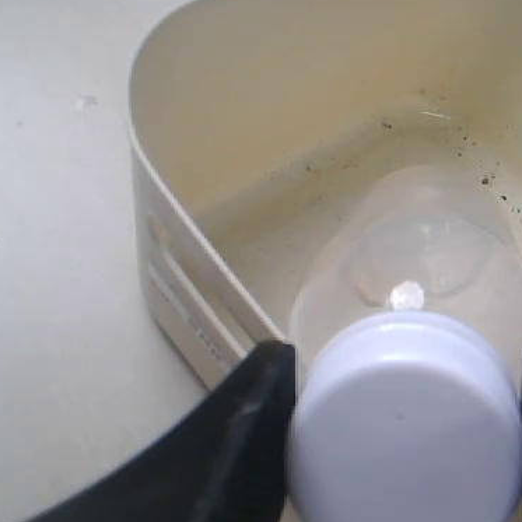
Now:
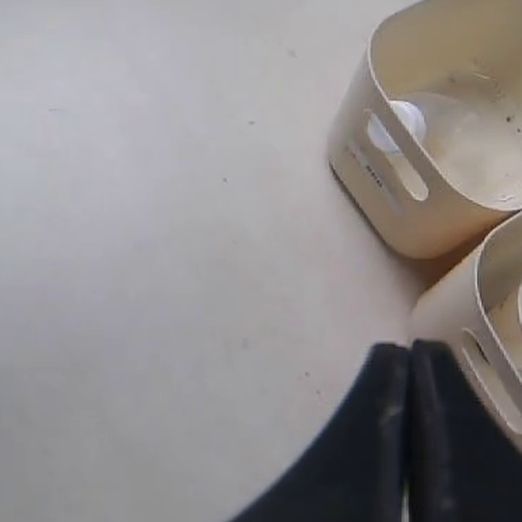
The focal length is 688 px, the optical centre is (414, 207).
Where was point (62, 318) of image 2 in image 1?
out of view
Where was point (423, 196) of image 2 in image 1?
hidden
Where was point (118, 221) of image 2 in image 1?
out of view
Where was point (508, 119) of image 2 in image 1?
[485, 181]
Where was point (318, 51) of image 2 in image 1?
hidden
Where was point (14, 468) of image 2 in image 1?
out of view
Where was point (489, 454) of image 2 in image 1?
on the gripper
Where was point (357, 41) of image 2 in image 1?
hidden
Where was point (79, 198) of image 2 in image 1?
out of view
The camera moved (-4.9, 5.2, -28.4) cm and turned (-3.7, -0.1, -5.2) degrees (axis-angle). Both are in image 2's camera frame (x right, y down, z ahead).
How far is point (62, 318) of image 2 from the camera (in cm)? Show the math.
Same point in image 1: out of view, so can't triangulate
Estimated depth ≈ 47.5 cm
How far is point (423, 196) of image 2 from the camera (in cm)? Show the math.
Same point in image 1: hidden, so can't triangulate
Estimated depth ≈ 51.4 cm
